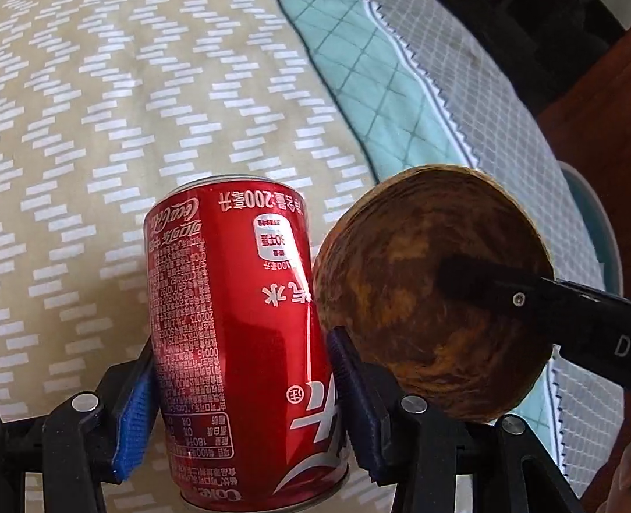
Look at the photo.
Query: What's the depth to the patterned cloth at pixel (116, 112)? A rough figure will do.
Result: The camera is separated from the patterned cloth at pixel (116, 112) by 14 centimetres.
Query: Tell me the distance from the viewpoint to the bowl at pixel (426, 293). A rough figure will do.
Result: The distance from the camera to the bowl at pixel (426, 293) comes out to 13 centimetres.
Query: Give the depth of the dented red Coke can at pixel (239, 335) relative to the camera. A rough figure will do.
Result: The z-distance from the camera to the dented red Coke can at pixel (239, 335) is 8 centimetres.
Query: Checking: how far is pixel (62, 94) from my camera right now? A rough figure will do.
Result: The depth of pixel (62, 94) is 14 centimetres.
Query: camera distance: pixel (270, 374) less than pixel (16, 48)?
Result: yes
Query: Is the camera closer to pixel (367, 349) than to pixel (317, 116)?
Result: yes
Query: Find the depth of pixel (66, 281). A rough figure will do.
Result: Pixel (66, 281) appears at a camera distance of 12 centimetres.
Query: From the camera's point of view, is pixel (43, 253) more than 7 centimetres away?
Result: yes
